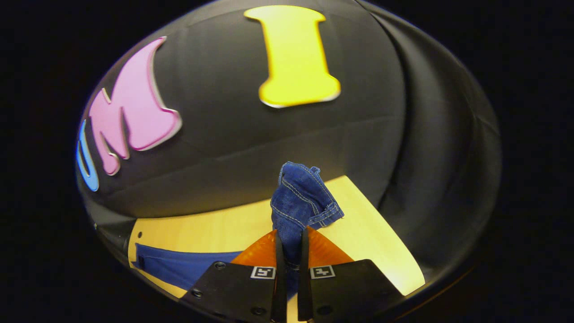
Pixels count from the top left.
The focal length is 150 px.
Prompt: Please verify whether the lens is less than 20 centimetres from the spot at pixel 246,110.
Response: no

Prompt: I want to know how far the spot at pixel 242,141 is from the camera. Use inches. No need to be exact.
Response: Somewhere near 12 inches.

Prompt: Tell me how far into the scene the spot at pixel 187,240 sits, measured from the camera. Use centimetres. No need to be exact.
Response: That's 30 centimetres.

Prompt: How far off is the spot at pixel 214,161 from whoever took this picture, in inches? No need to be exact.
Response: It's roughly 12 inches from the lens.

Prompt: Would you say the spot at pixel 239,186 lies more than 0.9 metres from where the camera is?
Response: no

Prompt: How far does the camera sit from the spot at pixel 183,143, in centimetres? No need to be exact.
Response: 27 centimetres from the camera.

